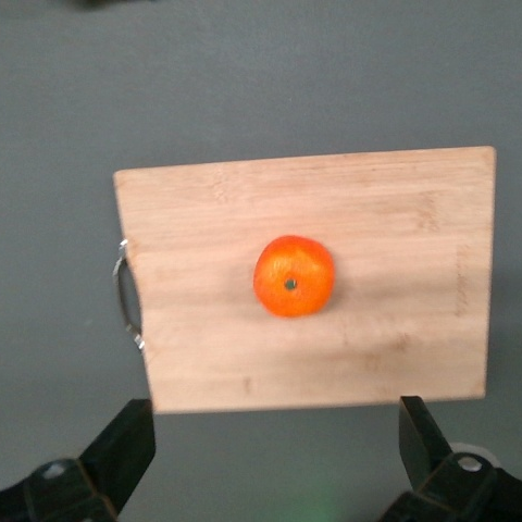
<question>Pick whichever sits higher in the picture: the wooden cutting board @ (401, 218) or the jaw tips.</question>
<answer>The wooden cutting board @ (401, 218).</answer>
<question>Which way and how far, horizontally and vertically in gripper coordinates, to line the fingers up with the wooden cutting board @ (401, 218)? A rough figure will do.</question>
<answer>96 mm right; 86 mm up.</answer>
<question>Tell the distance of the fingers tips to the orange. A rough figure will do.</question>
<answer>179 mm.</answer>
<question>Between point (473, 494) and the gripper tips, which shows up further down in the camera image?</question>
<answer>Point (473, 494).</answer>
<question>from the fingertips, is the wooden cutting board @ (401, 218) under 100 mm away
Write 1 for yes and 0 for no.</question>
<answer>0</answer>
